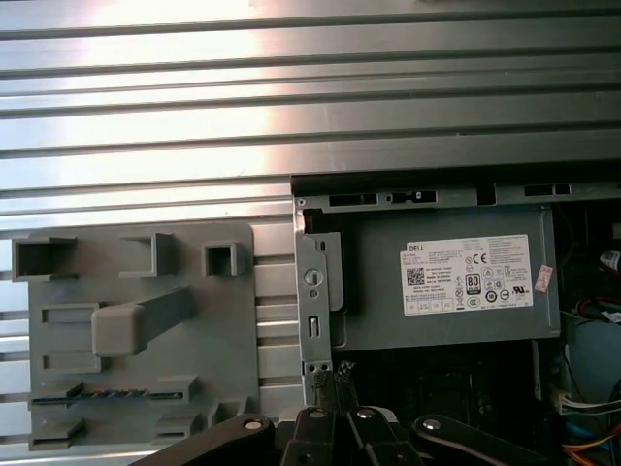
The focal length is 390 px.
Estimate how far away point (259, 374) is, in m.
0.38
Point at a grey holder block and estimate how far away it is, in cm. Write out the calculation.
Pixel: (123, 327)
Edges: (136, 301), (147, 346)
Size in pixels = sqrt((147 - 136)^2 + (346 - 301)^2) = 46 px
Actual size ≈ 3.0 cm
Distance from the camera = focal length * actual size / size in pixels = 390 * 3.0 / 46 = 25.4 cm
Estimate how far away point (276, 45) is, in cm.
38.5
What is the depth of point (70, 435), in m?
0.35
